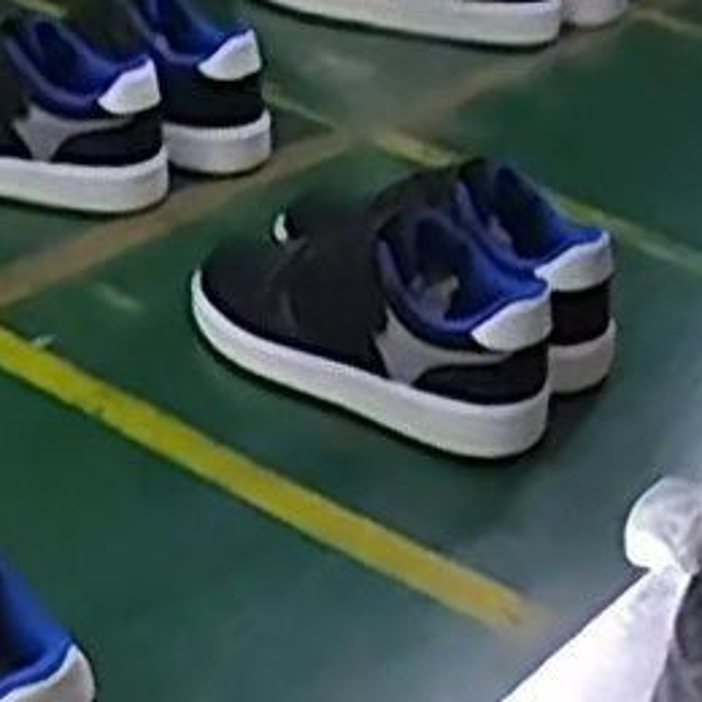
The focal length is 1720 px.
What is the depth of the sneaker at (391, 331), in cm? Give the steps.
Opposite edges: (194, 271), (549, 416)
Actual size across the line of sight ≈ 18.3 cm
Apparent size = √((549 - 194)² + (416 - 271)²) = 383 px
Depth = focal length × actual size / apparent size = 1720 × 18.3 / 383 = 82.2 cm
